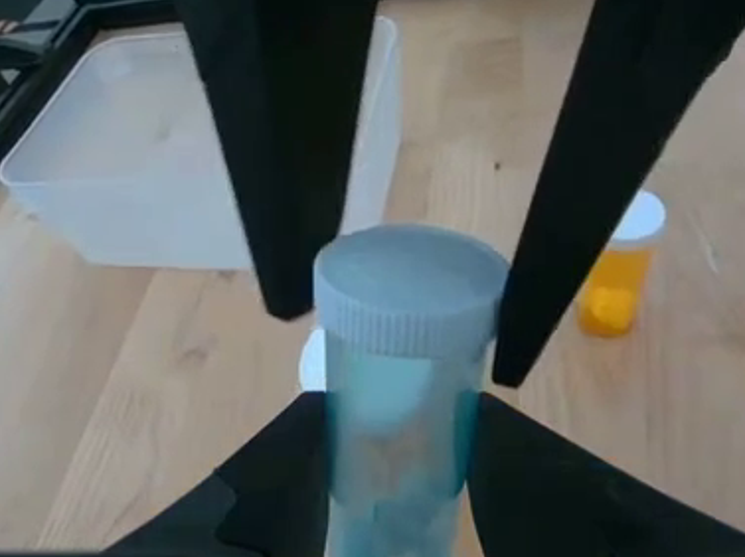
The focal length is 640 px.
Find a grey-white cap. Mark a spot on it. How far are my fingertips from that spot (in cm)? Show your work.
Where the fingertips would meet: pixel (400, 424), depth ≈ 11.0 cm
Grey-white cap: pixel (410, 293), depth ≈ 8.0 cm
Ahead = object depth − fingertip depth = 8.0 − 11.0 = -3.0 cm
Right of the fingertips ≈ -0.2 cm
Down from the fingertips ≈ -2.1 cm
Straight-line distance = √(ahead² + right² + down²) = √((-3.0)² + (-0.2)² + (-2.1)²) = 3.7 cm
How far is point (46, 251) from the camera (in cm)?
37.0
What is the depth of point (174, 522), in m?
0.06
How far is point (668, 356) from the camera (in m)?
0.25
